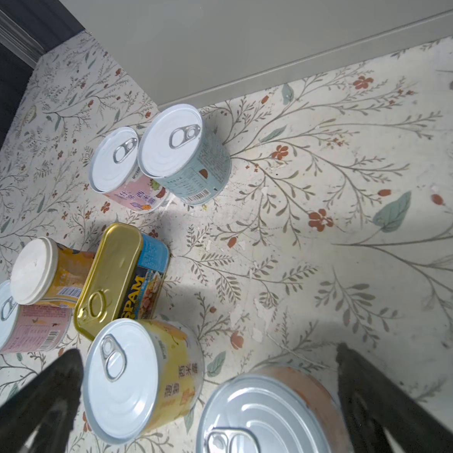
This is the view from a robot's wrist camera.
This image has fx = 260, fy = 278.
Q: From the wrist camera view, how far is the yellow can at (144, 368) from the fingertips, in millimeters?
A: 110 mm
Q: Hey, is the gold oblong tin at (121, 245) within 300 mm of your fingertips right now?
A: yep
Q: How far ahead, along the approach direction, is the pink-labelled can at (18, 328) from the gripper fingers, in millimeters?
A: 135 mm
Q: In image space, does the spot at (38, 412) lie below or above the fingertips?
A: below
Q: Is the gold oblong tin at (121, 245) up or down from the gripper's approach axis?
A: down
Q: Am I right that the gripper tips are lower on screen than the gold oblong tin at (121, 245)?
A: yep
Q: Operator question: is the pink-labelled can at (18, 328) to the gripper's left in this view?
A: yep
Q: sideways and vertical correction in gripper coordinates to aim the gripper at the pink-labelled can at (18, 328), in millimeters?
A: 201 mm to the left, 136 mm down
